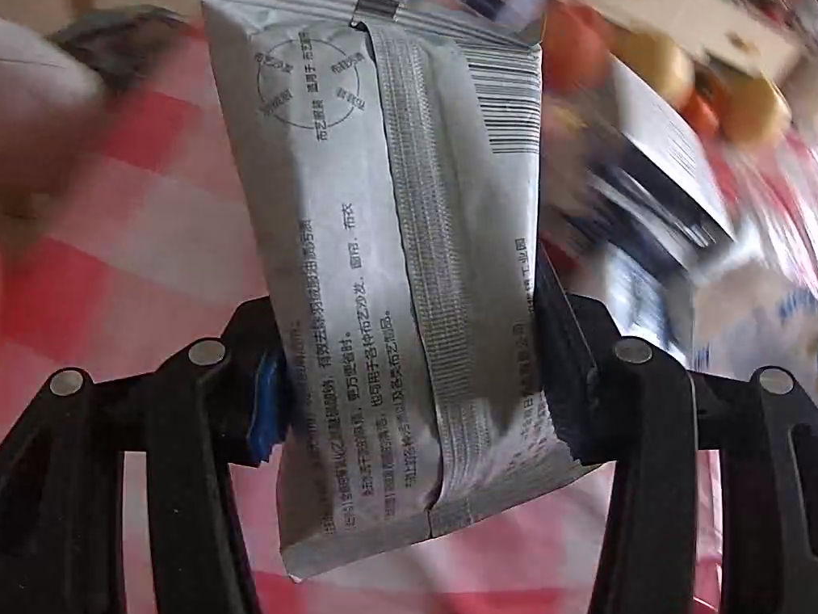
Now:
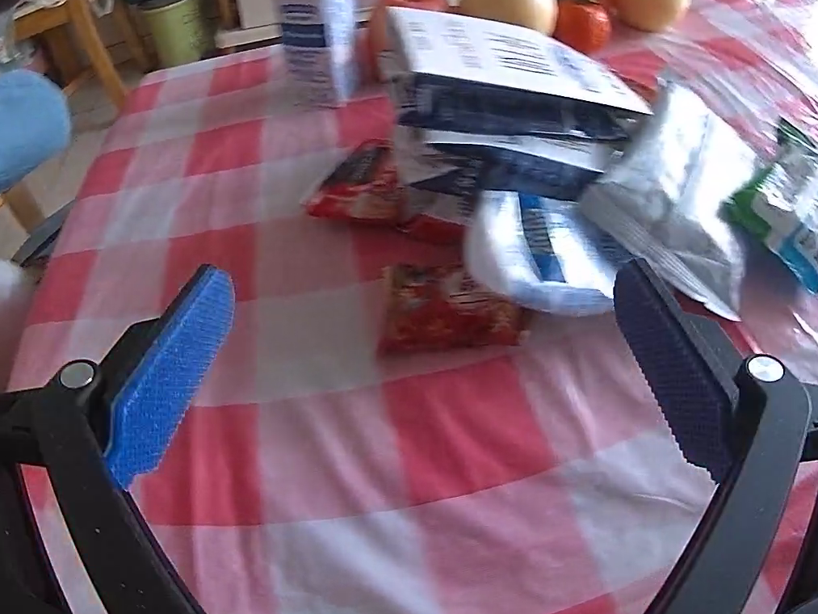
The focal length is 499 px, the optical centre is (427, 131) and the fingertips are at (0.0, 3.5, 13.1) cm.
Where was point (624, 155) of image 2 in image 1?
[700, 260]
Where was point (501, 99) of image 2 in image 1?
[653, 178]
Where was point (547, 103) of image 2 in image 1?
[676, 195]
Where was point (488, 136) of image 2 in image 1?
[630, 200]
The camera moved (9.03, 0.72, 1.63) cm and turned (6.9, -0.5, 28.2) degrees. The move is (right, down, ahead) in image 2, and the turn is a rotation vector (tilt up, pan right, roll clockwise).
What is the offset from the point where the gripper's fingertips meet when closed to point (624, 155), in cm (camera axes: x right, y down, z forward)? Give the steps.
In image 1: (700, 260)
Lens distortion: too large to triangulate
Estimated depth ≈ 22.4 cm
Right of the camera ≈ 9.3 cm
Down from the camera ≈ 1.1 cm
Offset = (right, down, depth) - fingertips = (9.3, 1.1, 22.4) - (0.0, 3.5, 13.1) = (9.3, -2.4, 9.3) cm
If I closed now, would that point be between the fingertips? no
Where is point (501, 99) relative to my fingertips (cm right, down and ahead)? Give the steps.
In image 1: (653, 178)
Lens distortion: too large to triangulate
Estimated depth ≈ 21.1 cm
Right of the camera = (x - centre x) * depth / focal length = (501 - 427) * 21.1 / 499 = 3.1 cm
Down from the camera = (y - centre y) * depth / focal length = (99 - 131) * 21.1 / 499 = -1.4 cm
Offset = (right, down, depth) - fingertips = (3.1, -1.4, 21.1) - (0.0, 3.5, 13.1) = (3.1, -4.9, 8.0) cm
If I closed now, would that point be between the fingertips? no
